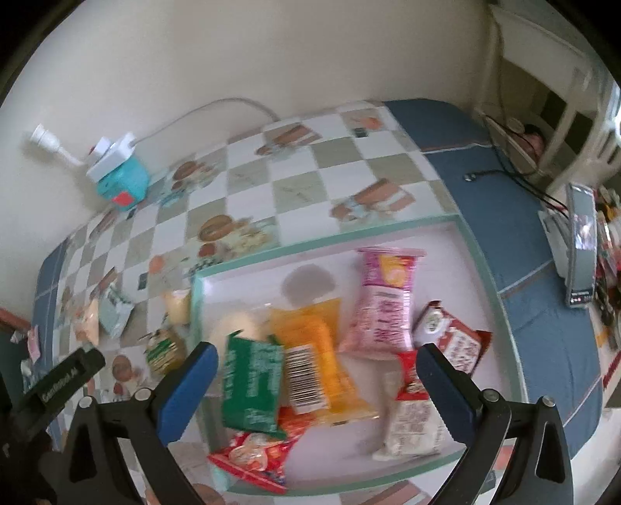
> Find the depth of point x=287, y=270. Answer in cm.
Roughly 24.9cm
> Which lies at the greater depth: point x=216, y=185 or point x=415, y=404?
Point x=216, y=185
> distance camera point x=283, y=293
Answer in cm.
Roughly 24.0cm
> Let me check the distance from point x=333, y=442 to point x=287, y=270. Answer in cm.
Roughly 17.8cm
